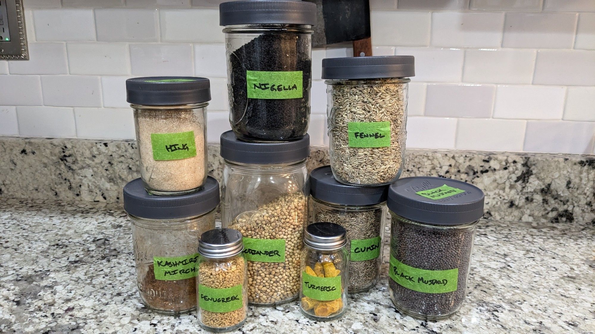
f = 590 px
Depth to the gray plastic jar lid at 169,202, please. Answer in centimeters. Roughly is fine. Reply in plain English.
In this image, the depth of the gray plastic jar lid at 169,202 is roughly 56 cm.
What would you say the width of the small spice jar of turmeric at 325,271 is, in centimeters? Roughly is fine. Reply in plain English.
The small spice jar of turmeric at 325,271 has a width of 4 cm.
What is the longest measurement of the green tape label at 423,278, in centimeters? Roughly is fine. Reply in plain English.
Along its longest axis, the green tape label at 423,278 measures 7 cm.
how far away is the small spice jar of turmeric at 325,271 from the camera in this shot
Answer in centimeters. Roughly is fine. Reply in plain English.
From the lens, the small spice jar of turmeric at 325,271 is about 56 cm away.
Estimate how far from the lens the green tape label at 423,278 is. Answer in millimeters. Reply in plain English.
From the lens, the green tape label at 423,278 is about 558 mm away.
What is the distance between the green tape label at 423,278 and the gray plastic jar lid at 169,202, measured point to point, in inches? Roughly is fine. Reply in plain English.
Measured in 3D, the distance from the green tape label at 423,278 to the gray plastic jar lid at 169,202 is 10 in.
